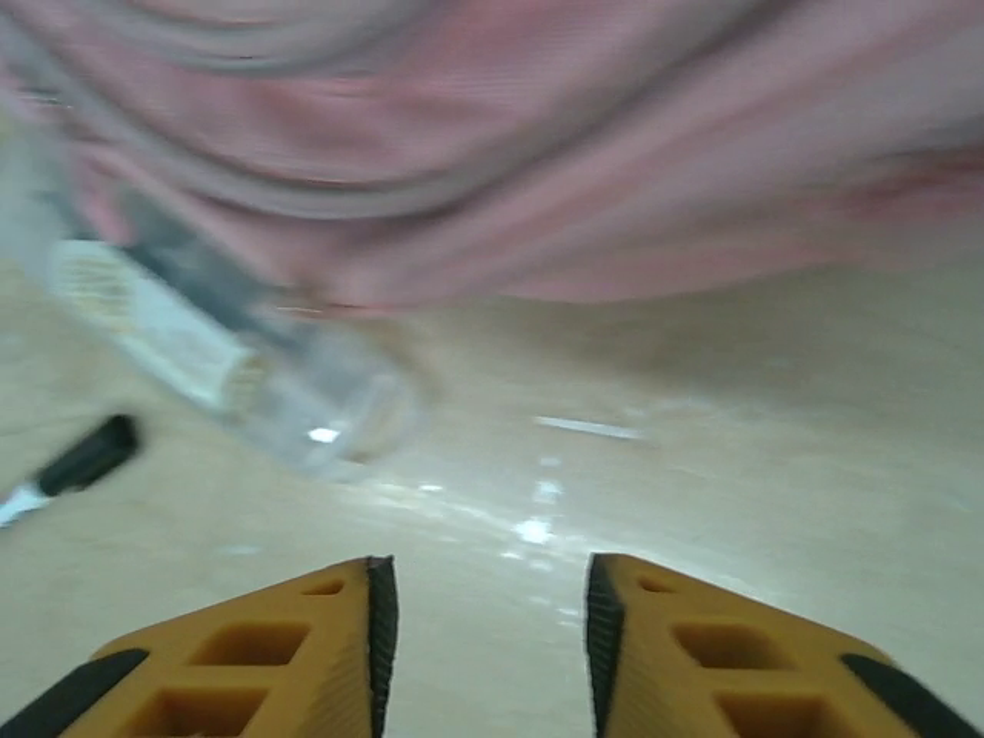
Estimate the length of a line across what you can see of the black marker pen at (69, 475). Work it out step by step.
Physical size ≈ 1.3 cm
Endpoints: (55, 458), (80, 489)
Size in the image = sqrt((80 - 55)^2 + (489 - 458)^2) = 40 px
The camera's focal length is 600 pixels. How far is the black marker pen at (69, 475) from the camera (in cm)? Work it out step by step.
Distance from the camera = focal length * physical size / size in the image = 600 * 1.3 / 40 = 19.5 cm
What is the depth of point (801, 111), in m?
0.130
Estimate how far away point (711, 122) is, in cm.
13.5
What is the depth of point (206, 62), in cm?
16.4
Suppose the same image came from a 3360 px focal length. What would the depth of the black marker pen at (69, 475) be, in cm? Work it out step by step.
Distance from the camera = focal length * physical size / size in the image = 3360 * 1.3 / 40 = 109.2 cm
